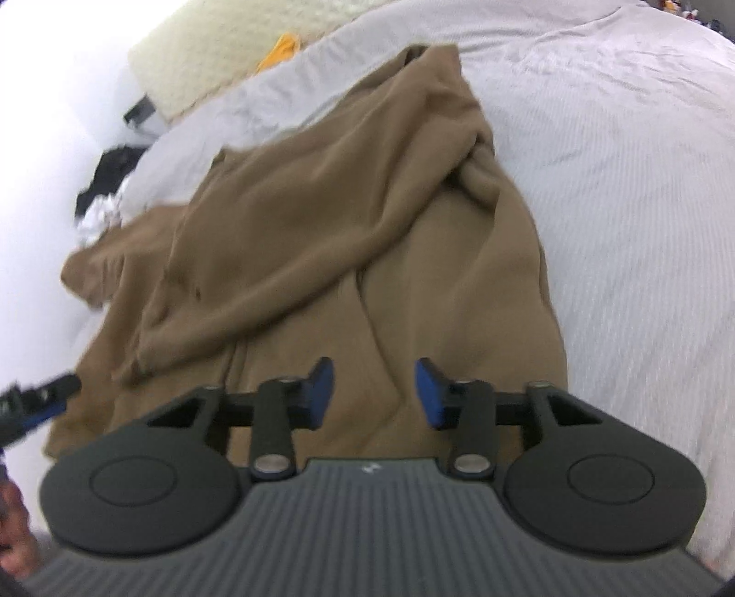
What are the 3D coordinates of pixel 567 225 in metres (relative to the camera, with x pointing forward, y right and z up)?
(0.254, 0.163, 0.059)

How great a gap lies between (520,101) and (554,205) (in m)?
0.228

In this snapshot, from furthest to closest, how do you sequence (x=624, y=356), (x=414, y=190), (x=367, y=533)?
(x=414, y=190)
(x=624, y=356)
(x=367, y=533)

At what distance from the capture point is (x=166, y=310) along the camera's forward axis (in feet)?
1.040

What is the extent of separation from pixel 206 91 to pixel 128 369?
0.989 meters

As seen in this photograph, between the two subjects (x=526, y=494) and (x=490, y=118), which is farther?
(x=490, y=118)

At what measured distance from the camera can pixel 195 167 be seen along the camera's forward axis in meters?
0.681

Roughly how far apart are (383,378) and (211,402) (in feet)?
0.484

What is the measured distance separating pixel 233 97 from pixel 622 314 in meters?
0.922

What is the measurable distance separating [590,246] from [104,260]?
2.425 ft

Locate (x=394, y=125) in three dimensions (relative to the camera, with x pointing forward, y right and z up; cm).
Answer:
(28.6, 1.6, 15.6)

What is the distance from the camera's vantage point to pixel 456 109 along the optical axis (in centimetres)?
30.8

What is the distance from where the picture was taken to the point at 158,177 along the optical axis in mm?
707

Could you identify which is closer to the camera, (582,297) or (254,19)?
(582,297)

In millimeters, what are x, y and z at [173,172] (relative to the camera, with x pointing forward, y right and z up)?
(694, -504, 300)

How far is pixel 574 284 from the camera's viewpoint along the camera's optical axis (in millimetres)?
224

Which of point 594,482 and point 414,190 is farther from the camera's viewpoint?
point 414,190

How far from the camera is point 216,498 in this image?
0.045 m

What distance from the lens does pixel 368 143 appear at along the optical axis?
28.8 cm

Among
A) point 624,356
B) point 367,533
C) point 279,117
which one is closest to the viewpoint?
point 367,533

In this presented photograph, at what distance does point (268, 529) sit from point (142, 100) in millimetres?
1439

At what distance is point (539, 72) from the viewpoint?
0.438 metres

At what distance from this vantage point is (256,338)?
0.939ft
